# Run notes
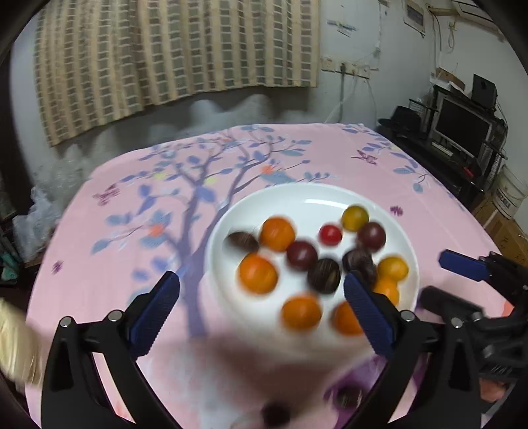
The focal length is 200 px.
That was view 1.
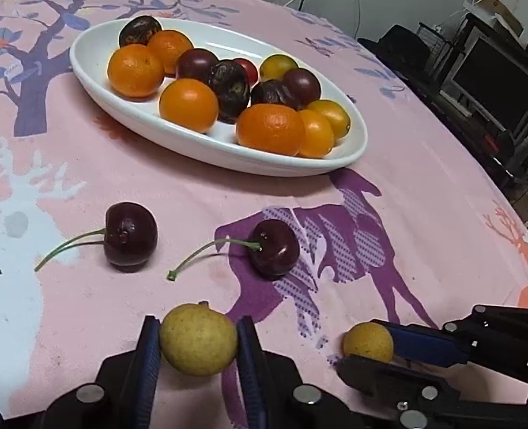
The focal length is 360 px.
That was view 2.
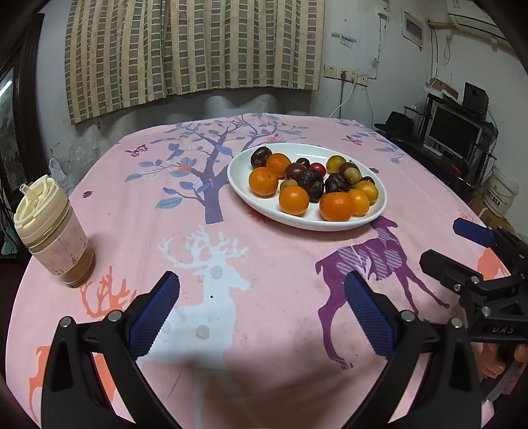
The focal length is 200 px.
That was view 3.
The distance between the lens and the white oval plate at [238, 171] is 31.8cm.
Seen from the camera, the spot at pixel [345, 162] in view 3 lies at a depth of 32.0cm.
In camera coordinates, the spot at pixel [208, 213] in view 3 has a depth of 27.0cm.
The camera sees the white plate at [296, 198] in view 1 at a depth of 30.3cm.
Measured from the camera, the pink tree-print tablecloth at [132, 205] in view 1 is 31.9cm away.
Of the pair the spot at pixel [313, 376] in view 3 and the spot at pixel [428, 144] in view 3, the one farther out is the spot at pixel [428, 144] in view 3.
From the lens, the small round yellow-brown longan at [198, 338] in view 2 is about 10.2cm away.
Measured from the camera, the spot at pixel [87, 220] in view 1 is 28.7cm away.
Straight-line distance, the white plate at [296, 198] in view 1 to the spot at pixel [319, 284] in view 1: 15.2cm.
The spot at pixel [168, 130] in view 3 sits 54.4cm from the camera.
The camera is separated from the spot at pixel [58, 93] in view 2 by 21.9cm.
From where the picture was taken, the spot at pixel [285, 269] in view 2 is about 18.0cm away.
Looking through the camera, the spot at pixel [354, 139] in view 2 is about 28.6cm away.
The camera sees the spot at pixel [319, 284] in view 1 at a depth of 18.4cm.
